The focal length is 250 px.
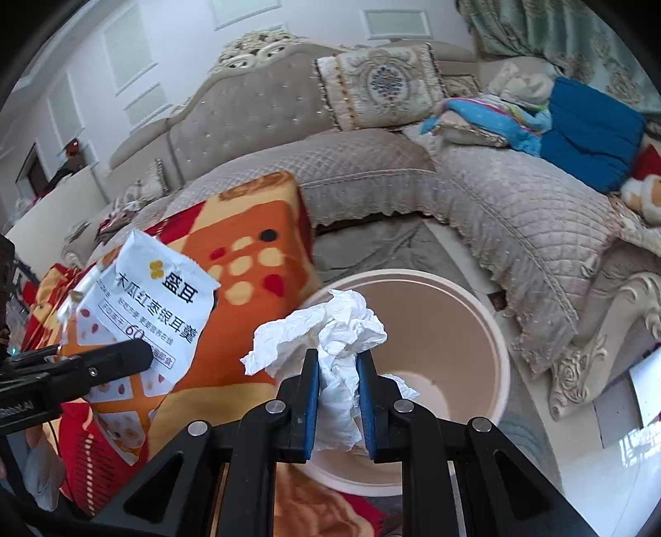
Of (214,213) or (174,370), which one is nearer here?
(174,370)

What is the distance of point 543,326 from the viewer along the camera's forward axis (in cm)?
41.7

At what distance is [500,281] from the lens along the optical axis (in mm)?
623

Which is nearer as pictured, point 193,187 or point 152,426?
point 152,426

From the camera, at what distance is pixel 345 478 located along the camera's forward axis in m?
0.180

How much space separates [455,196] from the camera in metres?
0.835

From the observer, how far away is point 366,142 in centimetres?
94.2

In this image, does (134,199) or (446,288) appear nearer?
(446,288)

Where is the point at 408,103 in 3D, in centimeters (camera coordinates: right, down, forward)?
(40.4, -101.6, 104.4)

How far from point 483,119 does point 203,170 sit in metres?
1.608

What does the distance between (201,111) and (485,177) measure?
1611mm

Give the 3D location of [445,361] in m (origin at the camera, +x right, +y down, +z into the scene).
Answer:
(0.173, 0.104, 0.356)

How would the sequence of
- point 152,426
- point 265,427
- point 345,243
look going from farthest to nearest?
point 345,243 → point 152,426 → point 265,427

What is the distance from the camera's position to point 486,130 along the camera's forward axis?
1.987 feet

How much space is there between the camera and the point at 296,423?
0.071 meters

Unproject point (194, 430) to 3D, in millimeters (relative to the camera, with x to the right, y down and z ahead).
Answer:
(-42, 41, 61)

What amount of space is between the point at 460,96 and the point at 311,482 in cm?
182.3

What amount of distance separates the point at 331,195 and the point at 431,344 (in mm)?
828

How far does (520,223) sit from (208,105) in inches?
67.76

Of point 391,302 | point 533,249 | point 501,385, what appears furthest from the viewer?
point 533,249

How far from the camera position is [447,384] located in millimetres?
377

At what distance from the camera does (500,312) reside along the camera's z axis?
2.191 ft

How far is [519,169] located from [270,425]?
0.800m
